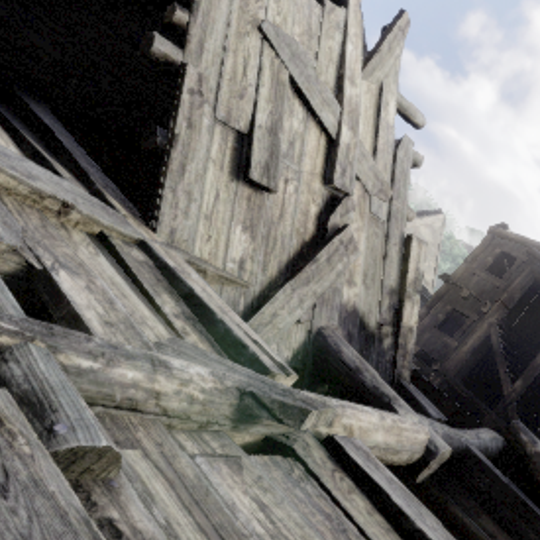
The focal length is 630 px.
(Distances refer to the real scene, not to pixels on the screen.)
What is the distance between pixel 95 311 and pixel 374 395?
131 inches

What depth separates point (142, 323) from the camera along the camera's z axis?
3701mm

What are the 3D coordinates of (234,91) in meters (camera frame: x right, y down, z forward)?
(-0.28, -1.62, 5.95)

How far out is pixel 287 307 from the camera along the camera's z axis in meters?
6.08

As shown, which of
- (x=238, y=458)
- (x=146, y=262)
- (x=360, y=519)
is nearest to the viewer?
(x=238, y=458)

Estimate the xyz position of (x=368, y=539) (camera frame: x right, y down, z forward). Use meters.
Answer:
(0.47, 1.27, 2.86)

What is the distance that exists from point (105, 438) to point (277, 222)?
14.8 feet

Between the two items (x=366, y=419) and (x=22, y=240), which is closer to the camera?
(x=22, y=240)

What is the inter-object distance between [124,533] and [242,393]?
127 centimetres

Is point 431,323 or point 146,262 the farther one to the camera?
point 431,323

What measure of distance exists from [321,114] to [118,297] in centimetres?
376

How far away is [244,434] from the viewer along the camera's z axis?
3.13 m

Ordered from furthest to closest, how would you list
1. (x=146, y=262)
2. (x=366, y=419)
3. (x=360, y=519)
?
1. (x=146, y=262)
2. (x=366, y=419)
3. (x=360, y=519)

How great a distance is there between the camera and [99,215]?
4.58 meters

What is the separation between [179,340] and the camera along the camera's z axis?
3.79 metres

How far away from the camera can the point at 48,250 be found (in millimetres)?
3675

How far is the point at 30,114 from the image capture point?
19.4 ft

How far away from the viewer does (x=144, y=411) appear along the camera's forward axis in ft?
8.15

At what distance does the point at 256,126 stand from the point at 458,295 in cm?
1823

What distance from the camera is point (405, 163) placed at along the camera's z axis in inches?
315

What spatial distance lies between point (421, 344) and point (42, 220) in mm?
19963

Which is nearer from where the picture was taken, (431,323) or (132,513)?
(132,513)

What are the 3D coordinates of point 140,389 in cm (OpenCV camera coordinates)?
(-47, 46, 246)
